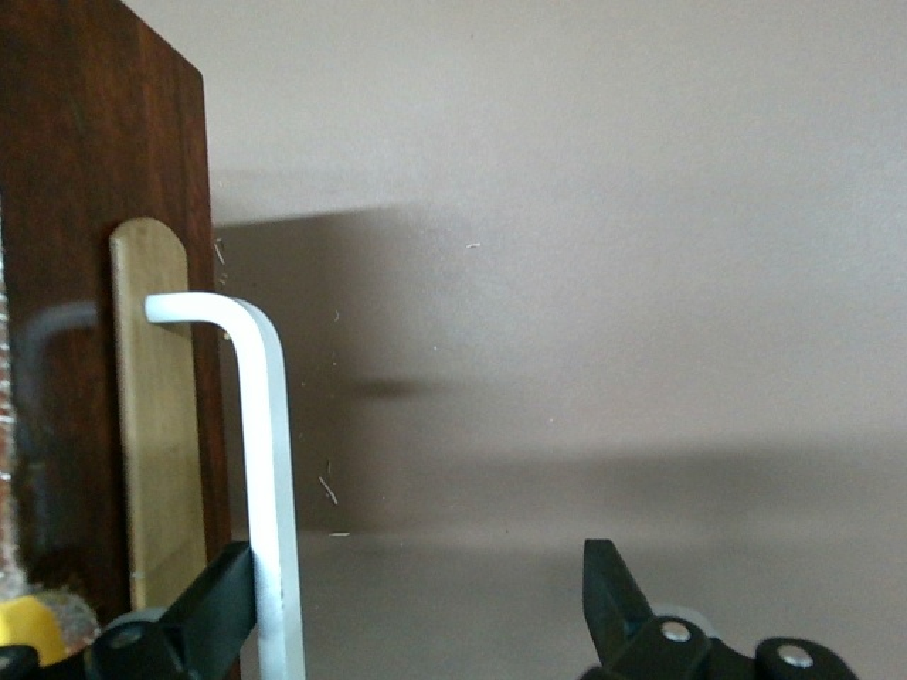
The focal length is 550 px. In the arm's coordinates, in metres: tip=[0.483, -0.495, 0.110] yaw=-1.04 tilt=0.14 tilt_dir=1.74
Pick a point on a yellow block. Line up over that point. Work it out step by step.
Yellow block: pixel (26, 622)
Going straight down, the gripper lands at: (469, 458)
Offset right in the image ≈ -0.074 m
Offset up in the image ≈ 0.008 m (measured in the arm's xy plane; from this camera angle, the point appears below the landing spot)
Image right, in the arm's axes = (cos(yaw), sin(yaw)) = (cos(-1.04), sin(-1.04)) = (0.506, -0.862)
Image up, in the arm's axes = (-sin(yaw), cos(yaw)) = (0.862, 0.506)
Move = offset right × image right + offset up × image up = -0.074 × (0.506, -0.862) + 0.008 × (0.862, 0.506) = (-0.031, 0.068) m
Target = tip + move = (0.483, -0.495) + (-0.031, 0.068) = (0.452, -0.427) m
Length of the move = √((-0.031)² + 0.068²) = 0.075 m
Lined up before the move (within 0.02 m)? 0.075 ≥ 0.02, so no
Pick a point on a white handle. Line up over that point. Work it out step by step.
White handle: pixel (257, 343)
Going straight down, the gripper lands at: (469, 458)
Offset right in the image ≈ -0.037 m
Offset up in the image ≈ 0.065 m
Image right, in the arm's axes = (cos(yaw), sin(yaw)) = (cos(-1.04), sin(-1.04)) = (0.506, -0.862)
Image up, in the arm's axes = (-sin(yaw), cos(yaw)) = (0.862, 0.506)
Move = offset right × image right + offset up × image up = -0.037 × (0.506, -0.862) + 0.065 × (0.862, 0.506) = (0.037, 0.065) m
Target = tip + move = (0.483, -0.495) + (0.037, 0.065) = (0.520, -0.430) m
Length of the move = √(0.037² + 0.065²) = 0.075 m
Lined up before the move (within 0.02 m)? 0.075 ≥ 0.02, so no
